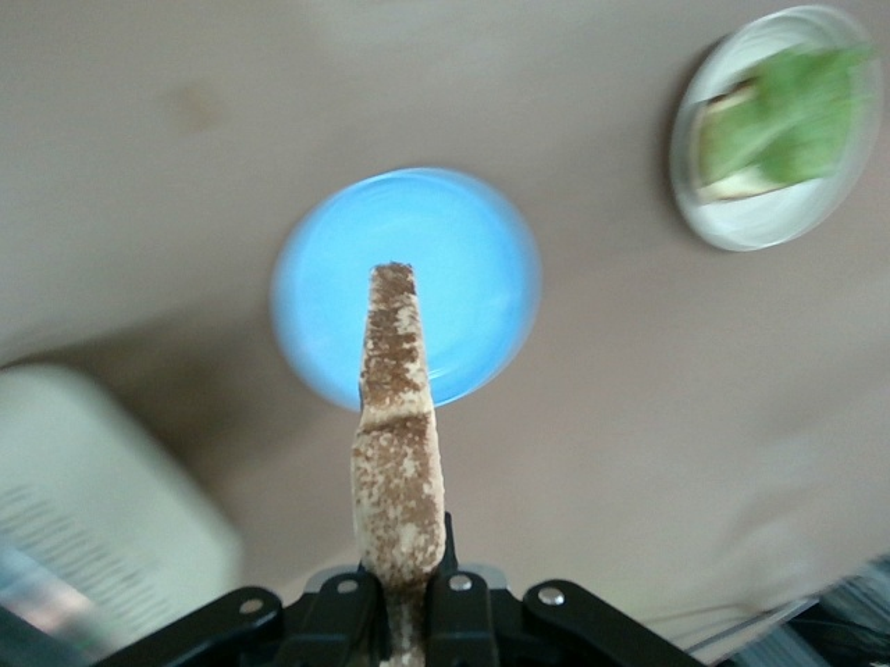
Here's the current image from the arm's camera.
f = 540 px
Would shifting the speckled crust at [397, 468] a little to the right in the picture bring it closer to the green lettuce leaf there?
yes
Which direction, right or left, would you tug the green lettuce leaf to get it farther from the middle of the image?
right
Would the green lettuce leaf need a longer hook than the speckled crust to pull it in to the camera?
yes
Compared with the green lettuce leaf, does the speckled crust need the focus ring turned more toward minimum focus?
yes
